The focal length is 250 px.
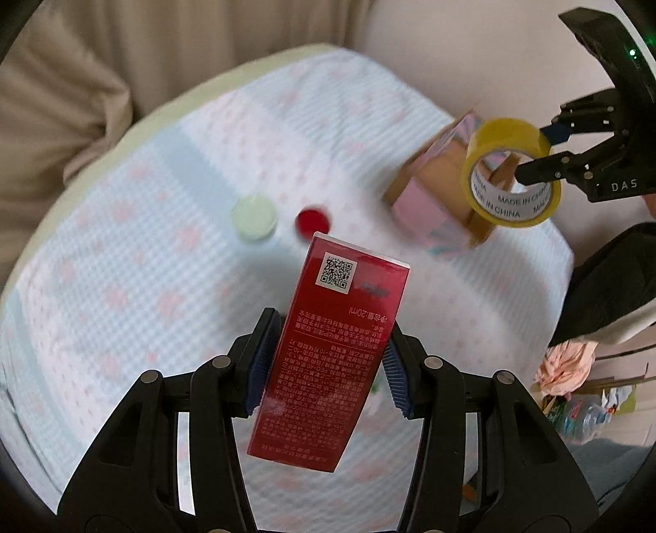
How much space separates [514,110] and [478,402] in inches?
33.76

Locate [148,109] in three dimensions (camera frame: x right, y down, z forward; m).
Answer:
(-0.455, -0.373, 0.437)

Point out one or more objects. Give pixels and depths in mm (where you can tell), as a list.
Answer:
- open cardboard box (434,197)
- red box (324,361): 90 mm

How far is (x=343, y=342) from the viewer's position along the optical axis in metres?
0.091

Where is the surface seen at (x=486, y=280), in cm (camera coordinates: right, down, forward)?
(32.7, 4.9, 44.5)

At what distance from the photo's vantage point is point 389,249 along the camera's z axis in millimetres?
431

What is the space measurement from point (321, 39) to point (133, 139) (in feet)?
2.330

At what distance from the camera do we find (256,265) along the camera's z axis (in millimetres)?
381

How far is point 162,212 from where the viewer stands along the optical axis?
375 mm

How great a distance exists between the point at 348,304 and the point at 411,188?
0.330 m

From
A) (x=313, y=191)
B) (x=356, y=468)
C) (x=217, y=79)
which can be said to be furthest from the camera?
(x=217, y=79)

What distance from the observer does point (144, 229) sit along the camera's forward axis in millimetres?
359

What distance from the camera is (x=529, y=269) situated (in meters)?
0.473

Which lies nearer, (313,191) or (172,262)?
(172,262)

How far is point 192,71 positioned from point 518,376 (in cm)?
108.1

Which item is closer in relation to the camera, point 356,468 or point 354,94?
point 356,468

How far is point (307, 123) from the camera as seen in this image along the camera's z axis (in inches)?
19.46

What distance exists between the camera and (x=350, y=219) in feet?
1.434
